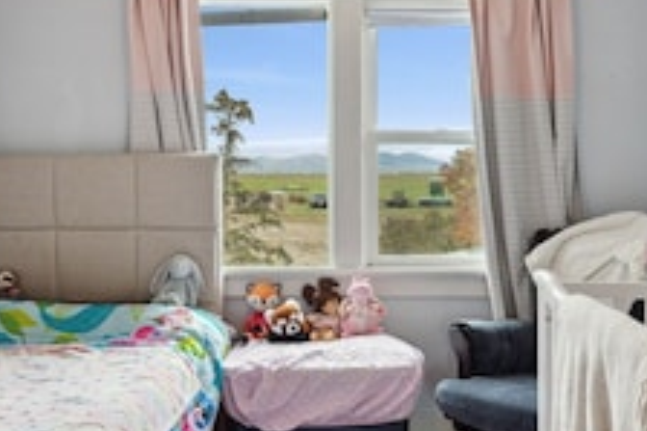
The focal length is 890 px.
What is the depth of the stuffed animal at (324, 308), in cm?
380.9
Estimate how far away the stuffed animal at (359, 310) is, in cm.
372.9
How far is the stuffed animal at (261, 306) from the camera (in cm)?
377.5
